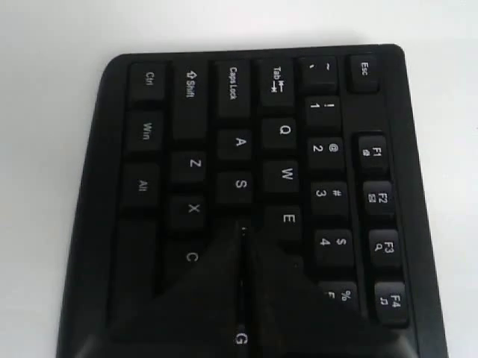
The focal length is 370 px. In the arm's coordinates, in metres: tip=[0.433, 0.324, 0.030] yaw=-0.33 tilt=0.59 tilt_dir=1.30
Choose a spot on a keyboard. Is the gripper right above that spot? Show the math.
Keyboard: at (291, 142)
Going straight down, the gripper lands at: (243, 264)
Gap right in the picture ≈ 0.020 m
Gap up in the picture ≈ 0.050 m
Picture right, in the arm's axes = (cos(yaw), sin(yaw)) = (cos(-0.33), sin(-0.33)) = (0.946, -0.324)
Picture up, in the arm's axes = (-sin(yaw), cos(yaw)) = (0.324, 0.946)
Move = gap right × picture right + gap up × picture up = 0.020 × (0.946, -0.324) + 0.050 × (0.324, 0.946) = (0.035, 0.041) m
New position = tip + move = (0.433, 0.324) + (0.035, 0.041) = (0.468, 0.365) m
Length of the move = √(0.035² + 0.041²) = 0.054 m
Lined up (within 0.02 m)? 0.054 ≥ 0.02, so no
